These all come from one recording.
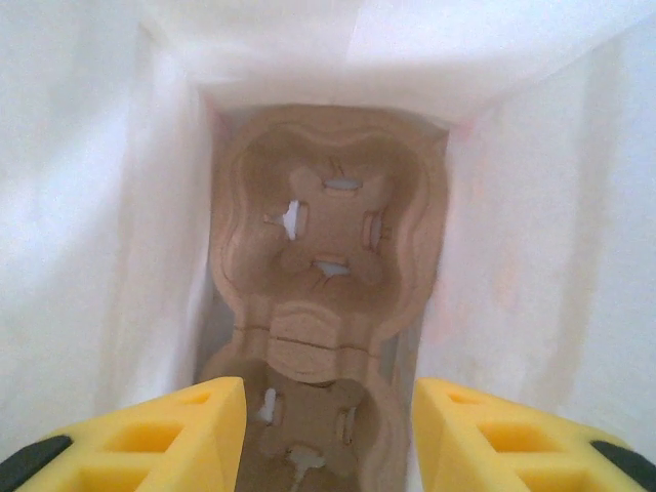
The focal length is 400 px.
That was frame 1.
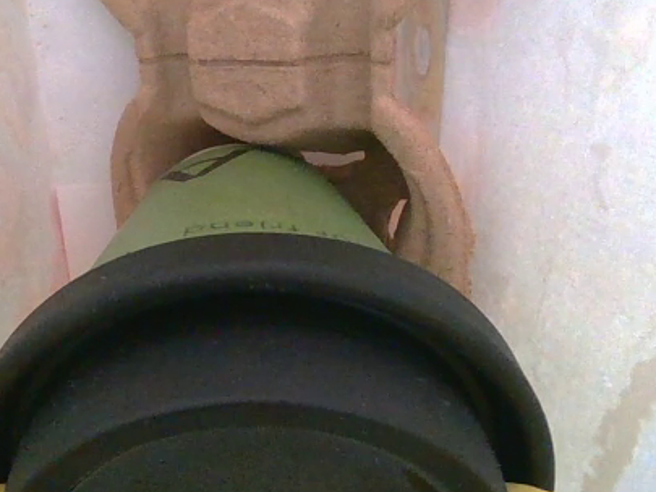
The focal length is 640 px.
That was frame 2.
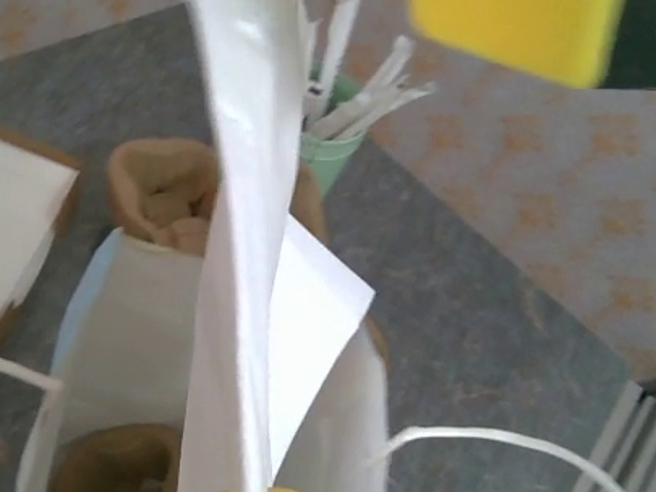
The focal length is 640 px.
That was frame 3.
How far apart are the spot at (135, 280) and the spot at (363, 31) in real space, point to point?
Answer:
63.7 centimeters
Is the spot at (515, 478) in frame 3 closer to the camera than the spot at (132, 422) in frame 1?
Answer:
No
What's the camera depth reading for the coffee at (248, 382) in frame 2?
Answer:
6.4 centimeters
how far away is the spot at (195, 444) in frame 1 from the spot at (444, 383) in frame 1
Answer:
5.2 centimeters
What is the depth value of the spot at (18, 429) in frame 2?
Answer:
7.9 centimeters
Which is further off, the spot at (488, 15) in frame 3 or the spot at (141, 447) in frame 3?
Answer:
The spot at (141, 447) in frame 3
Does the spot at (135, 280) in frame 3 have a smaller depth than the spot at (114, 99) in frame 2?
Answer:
No
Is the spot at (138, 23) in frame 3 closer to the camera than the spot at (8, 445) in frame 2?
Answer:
No
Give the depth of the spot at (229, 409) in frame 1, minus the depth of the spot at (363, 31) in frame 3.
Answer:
-74.4 centimeters
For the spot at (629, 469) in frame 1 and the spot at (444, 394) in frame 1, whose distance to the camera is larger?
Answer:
The spot at (444, 394) in frame 1
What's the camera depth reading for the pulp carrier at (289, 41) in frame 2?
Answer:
14.5 centimeters
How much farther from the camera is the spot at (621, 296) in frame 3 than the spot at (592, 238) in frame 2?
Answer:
53.7 centimeters
